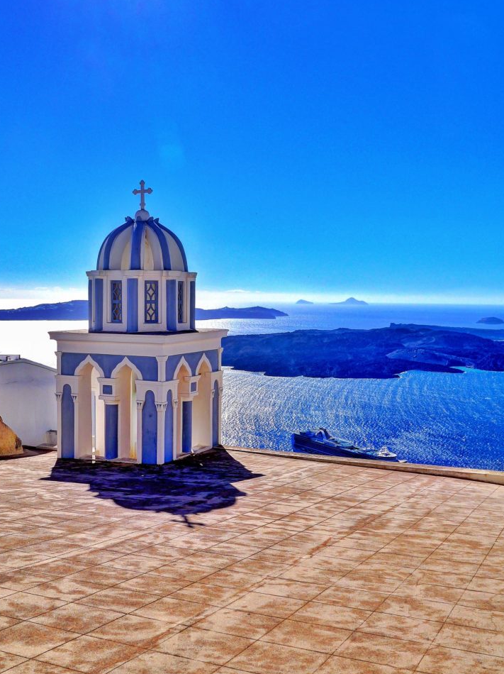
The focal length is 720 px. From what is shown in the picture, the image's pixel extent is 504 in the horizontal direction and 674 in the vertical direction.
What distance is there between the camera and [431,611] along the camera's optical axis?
6.58m

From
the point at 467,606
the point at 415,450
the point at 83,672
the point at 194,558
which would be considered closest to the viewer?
the point at 83,672

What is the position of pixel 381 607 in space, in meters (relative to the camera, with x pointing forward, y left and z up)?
(6.65, -1.19, -2.49)

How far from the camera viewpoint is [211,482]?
1217 centimetres

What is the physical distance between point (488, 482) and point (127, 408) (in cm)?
715

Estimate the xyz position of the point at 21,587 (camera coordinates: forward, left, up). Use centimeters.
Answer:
(701, 223, -242)

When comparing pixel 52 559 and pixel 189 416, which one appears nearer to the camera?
pixel 52 559

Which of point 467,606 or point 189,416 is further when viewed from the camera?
point 189,416

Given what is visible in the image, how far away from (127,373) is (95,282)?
1937 millimetres

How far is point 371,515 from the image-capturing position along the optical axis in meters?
10.2

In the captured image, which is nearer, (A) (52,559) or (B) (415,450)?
(A) (52,559)

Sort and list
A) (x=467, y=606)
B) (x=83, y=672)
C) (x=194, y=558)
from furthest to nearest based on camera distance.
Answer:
(x=194, y=558) → (x=467, y=606) → (x=83, y=672)

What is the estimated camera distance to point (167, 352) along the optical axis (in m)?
13.4

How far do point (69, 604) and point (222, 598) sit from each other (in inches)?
55.4

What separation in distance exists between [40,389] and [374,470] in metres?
8.69

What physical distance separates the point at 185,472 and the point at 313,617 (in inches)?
271

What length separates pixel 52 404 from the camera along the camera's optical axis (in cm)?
1830

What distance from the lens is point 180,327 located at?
14.8m

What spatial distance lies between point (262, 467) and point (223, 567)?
235 inches

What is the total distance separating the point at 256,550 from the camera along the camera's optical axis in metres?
8.39

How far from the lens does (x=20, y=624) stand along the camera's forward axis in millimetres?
6107

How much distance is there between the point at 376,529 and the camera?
9.47 metres

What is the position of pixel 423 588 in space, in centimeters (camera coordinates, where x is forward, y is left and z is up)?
(720, -171, -251)
